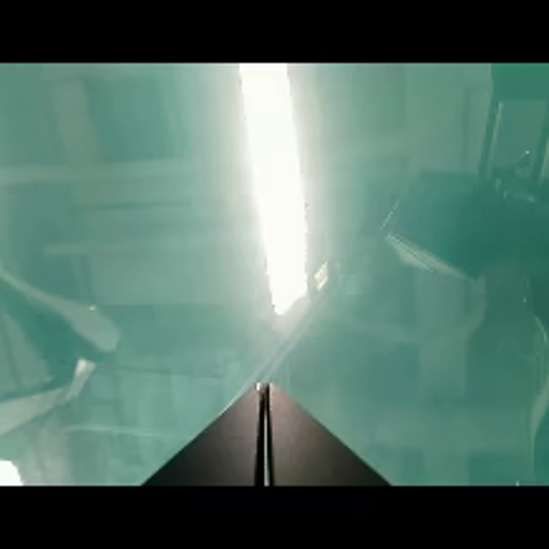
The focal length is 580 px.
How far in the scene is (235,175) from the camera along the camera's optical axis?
249 mm

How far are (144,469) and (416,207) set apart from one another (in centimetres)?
21.1

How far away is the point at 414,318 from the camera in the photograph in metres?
0.247

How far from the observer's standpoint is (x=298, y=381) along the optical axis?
0.274m

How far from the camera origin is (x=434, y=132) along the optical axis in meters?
0.221

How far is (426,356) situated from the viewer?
0.822 feet

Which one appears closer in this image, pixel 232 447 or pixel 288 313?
pixel 232 447

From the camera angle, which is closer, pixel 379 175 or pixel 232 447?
pixel 232 447

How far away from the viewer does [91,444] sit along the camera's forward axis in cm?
32.9

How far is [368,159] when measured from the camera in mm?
231

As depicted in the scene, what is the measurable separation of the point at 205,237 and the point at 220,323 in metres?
0.043

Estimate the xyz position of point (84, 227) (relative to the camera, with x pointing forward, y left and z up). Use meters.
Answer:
(0.281, 0.094, 0.023)

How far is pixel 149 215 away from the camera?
26.8 cm

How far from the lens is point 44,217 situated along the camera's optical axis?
28.6 centimetres

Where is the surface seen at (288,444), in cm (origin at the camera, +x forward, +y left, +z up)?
(12.2, -0.3, -3.6)

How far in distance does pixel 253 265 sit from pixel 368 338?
0.199ft

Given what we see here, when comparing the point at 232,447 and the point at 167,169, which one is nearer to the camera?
the point at 232,447

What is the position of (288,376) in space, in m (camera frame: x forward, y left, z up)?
(0.275, -0.007, -0.049)

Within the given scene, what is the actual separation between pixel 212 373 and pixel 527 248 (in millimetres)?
152

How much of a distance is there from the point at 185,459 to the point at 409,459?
0.601ft

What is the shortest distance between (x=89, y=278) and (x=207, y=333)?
0.224 feet
